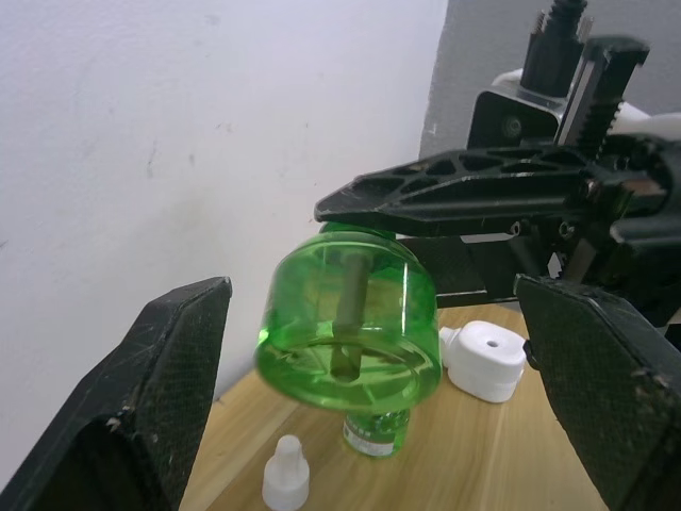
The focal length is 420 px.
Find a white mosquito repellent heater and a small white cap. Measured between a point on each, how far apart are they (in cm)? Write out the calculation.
White mosquito repellent heater: pixel (484, 359), depth ≈ 33.9 cm
Small white cap: pixel (285, 484), depth ≈ 24.1 cm
Offset across the image ≈ 15.6 cm
Depth offset = 33.9 - 24.1 = 9.8 cm
Distance = √(offset across the image² + depth offset²) = √(15.6² + 9.8²) = 18.4 cm
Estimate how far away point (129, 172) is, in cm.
22.5
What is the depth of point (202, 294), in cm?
8.6
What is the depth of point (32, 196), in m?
0.186
